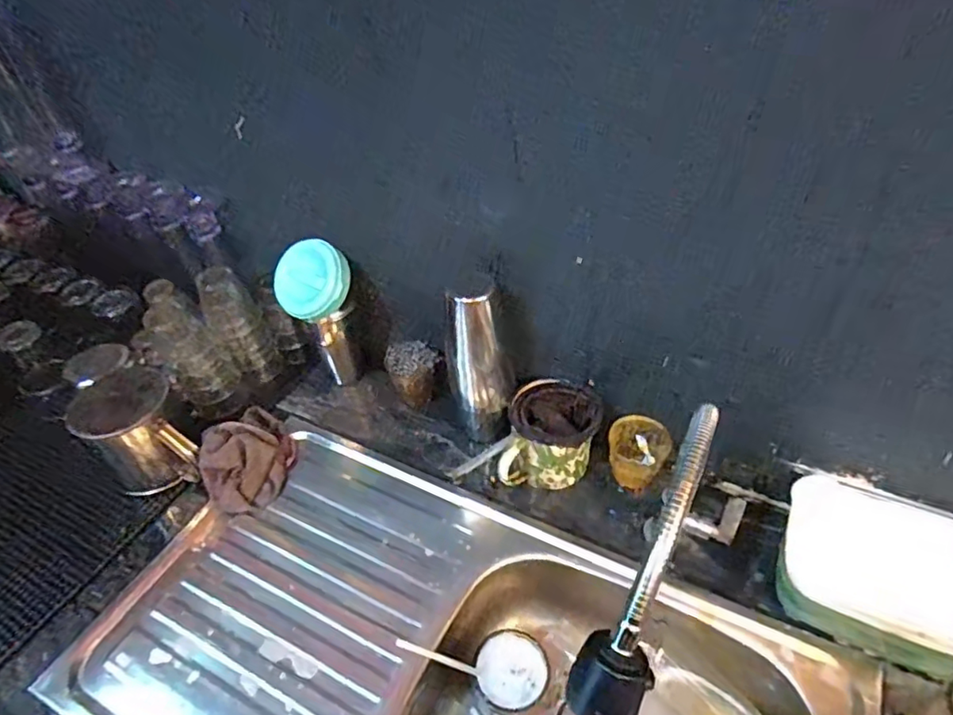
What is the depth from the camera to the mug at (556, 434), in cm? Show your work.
Opposite edges: (550, 378), (550, 490)
True size across the view: about 13.9 cm
Size in pixels = 490 - 378 = 112 px
Focal length: about 580 px
Distance from the camera = focal length * true size / size in pixels = 580 * 13.9 / 112 = 72.0 cm
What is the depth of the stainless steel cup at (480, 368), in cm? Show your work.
Opposite edges: (460, 277), (495, 440)
True size across the view: about 21.0 cm
Size in pixels = sqrt((495 - 460)^2 + (440 - 277)^2) = 167 px
Distance from the camera = focal length * true size / size in pixels = 580 * 21.0 / 167 = 72.9 cm
